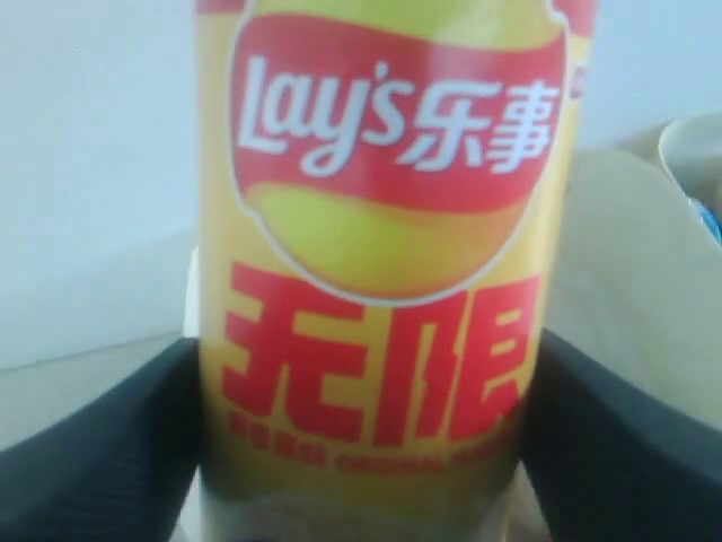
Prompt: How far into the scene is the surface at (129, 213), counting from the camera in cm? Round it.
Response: 40 centimetres.

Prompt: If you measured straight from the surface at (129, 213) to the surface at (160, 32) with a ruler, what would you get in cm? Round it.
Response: The distance is about 15 centimetres.

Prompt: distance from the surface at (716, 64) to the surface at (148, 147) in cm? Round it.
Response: roughly 38 centimetres

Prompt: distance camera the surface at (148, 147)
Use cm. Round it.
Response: The surface at (148, 147) sits about 36 centimetres away.

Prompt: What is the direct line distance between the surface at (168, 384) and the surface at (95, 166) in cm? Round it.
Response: Estimated: 31 centimetres.

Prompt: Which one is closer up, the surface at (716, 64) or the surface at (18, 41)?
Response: The nearer one is the surface at (18, 41).

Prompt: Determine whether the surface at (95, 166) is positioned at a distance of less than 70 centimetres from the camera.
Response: yep

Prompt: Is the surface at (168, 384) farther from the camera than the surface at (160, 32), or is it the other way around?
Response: I think the surface at (160, 32).

